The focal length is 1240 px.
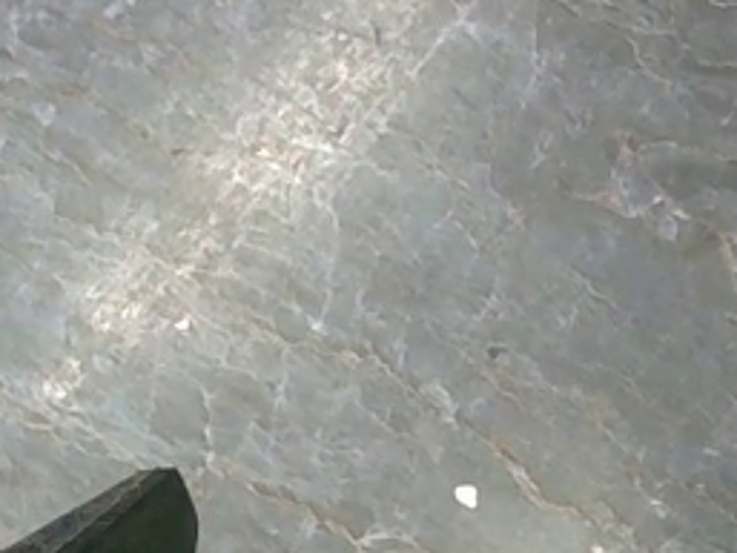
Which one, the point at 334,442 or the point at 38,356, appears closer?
the point at 334,442

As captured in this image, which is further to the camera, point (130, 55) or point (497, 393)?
point (130, 55)

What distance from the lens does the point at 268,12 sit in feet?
1.205

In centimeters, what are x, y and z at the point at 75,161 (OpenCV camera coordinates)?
(-8.5, -3.3, 38.6)

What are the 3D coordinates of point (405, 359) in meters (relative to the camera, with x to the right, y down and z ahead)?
(0.012, 0.024, 0.362)

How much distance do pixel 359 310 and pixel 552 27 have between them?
98mm

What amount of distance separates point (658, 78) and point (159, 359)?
0.553ft

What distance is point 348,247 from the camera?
1.197 feet

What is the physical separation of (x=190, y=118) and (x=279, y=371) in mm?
78

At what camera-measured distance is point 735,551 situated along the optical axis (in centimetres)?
33.9

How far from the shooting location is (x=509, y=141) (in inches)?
13.80

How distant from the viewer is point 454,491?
1.182ft

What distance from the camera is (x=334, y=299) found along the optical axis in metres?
0.367

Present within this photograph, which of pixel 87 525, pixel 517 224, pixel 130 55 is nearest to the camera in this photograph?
pixel 87 525

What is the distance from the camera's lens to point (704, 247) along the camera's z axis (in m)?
0.337

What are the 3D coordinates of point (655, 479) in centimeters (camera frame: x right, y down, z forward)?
(8.2, 5.8, 34.4)

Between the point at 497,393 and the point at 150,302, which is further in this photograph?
the point at 150,302

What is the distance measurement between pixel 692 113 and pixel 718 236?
3.5cm

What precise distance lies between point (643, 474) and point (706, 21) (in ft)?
0.420

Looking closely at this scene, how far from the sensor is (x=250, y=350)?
14.75 inches

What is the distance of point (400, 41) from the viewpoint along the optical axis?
358 millimetres

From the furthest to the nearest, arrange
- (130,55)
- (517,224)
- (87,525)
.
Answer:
(130,55) > (517,224) > (87,525)
